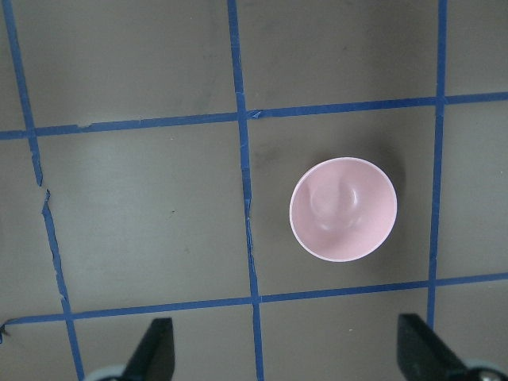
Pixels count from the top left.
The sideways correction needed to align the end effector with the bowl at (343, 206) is 3.7 in to the right.
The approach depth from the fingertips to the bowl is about 11.8 in.
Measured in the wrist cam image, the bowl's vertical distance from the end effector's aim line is 0.3 in up.
